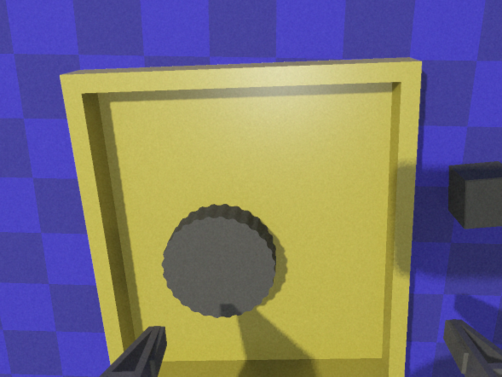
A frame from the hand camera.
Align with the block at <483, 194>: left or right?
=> Right.
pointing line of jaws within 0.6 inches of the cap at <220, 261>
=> Nope.
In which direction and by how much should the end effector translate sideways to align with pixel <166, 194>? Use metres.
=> Left 0.056 metres.
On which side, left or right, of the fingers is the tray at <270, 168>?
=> Left.
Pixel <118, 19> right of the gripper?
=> Nope.
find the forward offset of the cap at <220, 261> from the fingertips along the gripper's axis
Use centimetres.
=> Around 4.5 centimetres.
